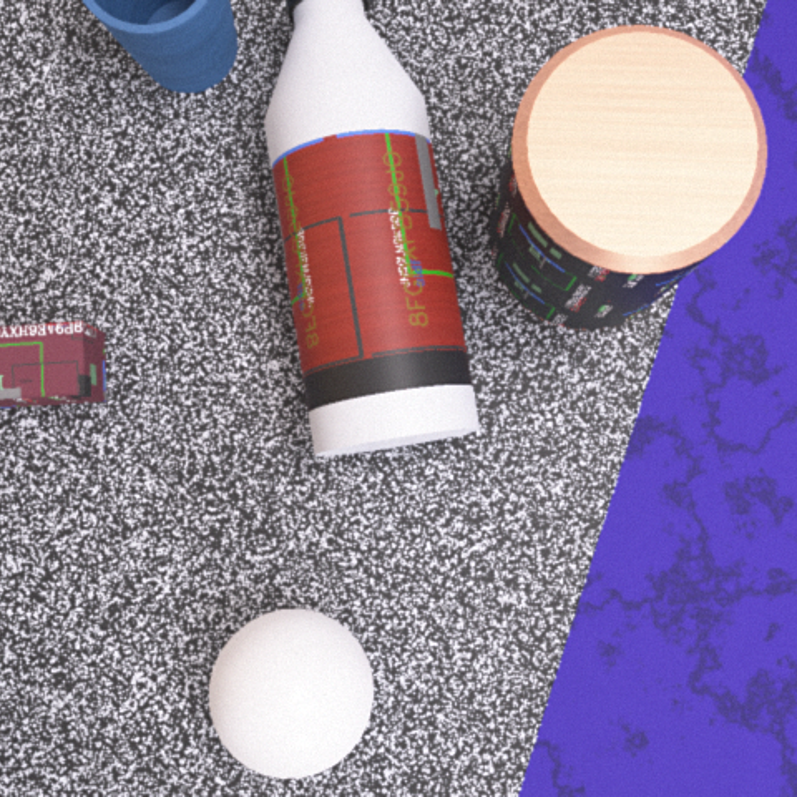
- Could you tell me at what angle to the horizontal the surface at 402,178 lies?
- about 34°
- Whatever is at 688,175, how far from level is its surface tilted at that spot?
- about 0°
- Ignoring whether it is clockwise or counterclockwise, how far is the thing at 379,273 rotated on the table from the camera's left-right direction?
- about 81°
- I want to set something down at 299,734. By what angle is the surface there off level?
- about 22°
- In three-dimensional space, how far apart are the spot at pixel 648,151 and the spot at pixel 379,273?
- about 3.8 inches
